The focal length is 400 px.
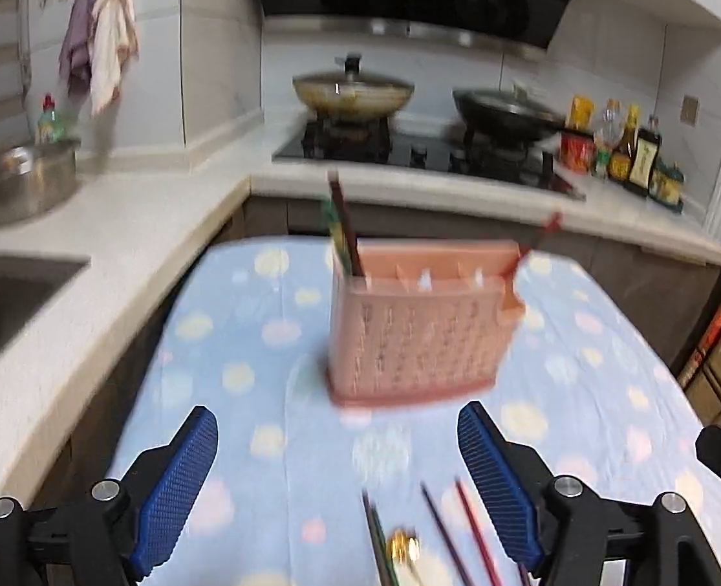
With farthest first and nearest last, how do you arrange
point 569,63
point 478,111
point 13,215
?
point 569,63
point 478,111
point 13,215

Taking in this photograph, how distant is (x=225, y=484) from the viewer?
0.292 m

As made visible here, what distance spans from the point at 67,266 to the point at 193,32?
565mm

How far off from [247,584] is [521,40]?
138.3 centimetres

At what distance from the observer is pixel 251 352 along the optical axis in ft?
1.398

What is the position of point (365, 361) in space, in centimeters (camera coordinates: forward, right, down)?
(34.5, 0.4, 6.0)

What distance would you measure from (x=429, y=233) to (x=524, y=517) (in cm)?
79.3

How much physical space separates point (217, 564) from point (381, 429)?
193 mm

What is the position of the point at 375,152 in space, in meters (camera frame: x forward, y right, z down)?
(0.955, 0.040, -0.352)

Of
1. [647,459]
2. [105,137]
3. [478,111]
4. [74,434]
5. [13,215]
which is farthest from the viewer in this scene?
[478,111]

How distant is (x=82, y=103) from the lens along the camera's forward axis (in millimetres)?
667

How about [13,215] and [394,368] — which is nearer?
[394,368]

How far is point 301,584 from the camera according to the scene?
9.05 inches

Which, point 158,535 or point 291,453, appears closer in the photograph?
point 158,535

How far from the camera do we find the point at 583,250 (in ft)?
2.710

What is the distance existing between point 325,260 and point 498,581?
1.542ft

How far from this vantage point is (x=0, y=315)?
0.457m

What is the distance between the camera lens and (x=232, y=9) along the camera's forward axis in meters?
0.812

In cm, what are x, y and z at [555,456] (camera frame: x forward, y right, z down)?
(34.2, 19.8, 16.2)

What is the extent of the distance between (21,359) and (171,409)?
6.83 inches

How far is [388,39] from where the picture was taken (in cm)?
109.0

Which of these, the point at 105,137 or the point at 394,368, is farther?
the point at 105,137

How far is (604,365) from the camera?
0.462 meters
